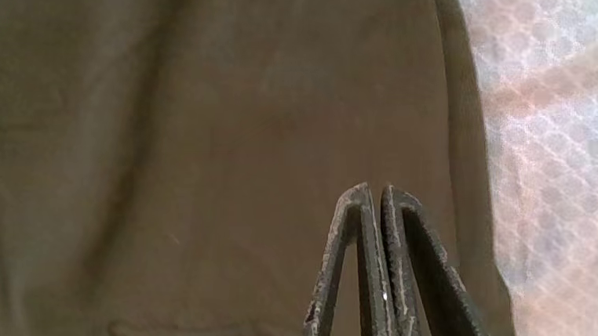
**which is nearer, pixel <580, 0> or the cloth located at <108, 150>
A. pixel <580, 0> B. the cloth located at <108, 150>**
A

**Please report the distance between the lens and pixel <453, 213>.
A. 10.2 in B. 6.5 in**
B

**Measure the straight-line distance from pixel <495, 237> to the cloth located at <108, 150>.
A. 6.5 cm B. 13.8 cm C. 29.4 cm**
B

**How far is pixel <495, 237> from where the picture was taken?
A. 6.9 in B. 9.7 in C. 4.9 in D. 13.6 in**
A

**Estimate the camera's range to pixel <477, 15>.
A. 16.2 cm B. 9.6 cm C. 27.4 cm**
A

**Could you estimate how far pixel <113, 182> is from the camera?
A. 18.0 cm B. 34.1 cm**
A

